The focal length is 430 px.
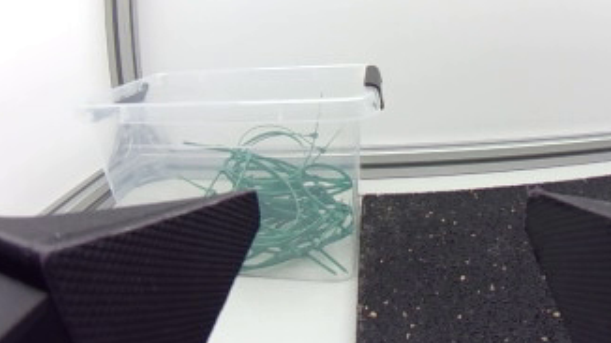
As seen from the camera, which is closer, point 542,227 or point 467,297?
point 542,227

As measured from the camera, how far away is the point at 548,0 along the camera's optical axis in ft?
1.68

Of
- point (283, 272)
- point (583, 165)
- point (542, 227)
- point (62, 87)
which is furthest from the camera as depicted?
point (583, 165)

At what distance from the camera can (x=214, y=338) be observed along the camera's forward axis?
32.7cm

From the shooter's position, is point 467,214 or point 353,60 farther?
point 353,60

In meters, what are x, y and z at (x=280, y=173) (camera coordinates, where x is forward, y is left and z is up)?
(0.349, 0.021, -0.002)

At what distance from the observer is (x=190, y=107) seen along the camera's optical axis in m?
0.32

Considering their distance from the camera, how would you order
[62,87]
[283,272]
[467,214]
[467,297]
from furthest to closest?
[62,87], [467,214], [283,272], [467,297]

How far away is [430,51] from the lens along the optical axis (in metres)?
0.57

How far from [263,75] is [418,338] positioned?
33.1cm

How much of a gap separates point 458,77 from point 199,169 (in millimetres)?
405

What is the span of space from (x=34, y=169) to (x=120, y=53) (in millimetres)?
237

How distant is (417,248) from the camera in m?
0.40

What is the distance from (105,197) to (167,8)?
0.975 ft

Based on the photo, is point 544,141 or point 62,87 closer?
point 62,87

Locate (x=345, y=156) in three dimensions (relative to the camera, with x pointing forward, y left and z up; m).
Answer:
(0.331, -0.031, 0.012)

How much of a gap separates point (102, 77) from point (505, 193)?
59.5 cm

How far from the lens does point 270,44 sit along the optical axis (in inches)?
23.69

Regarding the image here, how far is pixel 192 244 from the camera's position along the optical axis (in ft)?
0.24

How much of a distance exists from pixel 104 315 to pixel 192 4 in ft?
2.05

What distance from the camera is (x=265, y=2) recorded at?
0.58m

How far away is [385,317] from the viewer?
1.041 feet

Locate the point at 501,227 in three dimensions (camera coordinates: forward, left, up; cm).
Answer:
(41.2, -20.1, -6.6)
